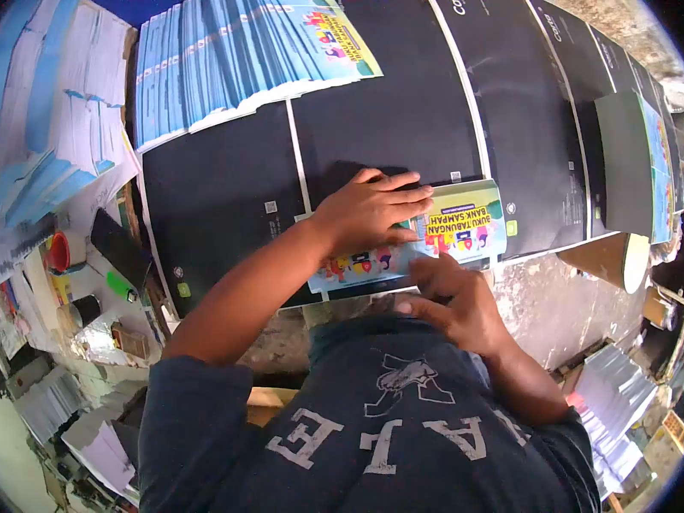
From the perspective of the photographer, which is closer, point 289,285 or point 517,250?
point 289,285

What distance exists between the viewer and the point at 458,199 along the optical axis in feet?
1.142

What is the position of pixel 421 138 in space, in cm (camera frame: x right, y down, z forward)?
(12.0, -17.3, 35.0)

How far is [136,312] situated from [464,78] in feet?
2.232

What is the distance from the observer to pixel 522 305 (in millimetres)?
1268

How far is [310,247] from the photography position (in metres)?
0.299

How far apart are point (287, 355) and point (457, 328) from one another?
4.033 ft

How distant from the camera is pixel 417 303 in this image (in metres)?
0.260

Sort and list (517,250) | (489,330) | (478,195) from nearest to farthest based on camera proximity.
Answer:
(489,330)
(478,195)
(517,250)

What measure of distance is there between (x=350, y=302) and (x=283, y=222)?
0.175m

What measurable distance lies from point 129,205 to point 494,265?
24.20 inches

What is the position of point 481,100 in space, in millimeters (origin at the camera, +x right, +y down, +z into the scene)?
(227, -249, 323)

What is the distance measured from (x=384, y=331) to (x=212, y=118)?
434 millimetres

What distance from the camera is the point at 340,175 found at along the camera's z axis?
362mm

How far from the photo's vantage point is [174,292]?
0.393 metres

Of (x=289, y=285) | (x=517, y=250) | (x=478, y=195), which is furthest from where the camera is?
(x=517, y=250)

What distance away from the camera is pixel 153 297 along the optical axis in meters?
0.362

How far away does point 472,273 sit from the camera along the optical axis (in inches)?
9.92

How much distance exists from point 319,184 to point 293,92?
0.487ft

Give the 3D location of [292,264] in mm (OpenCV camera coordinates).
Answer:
(-54, 9, 287)

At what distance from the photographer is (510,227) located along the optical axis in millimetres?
375

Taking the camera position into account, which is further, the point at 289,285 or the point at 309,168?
the point at 309,168
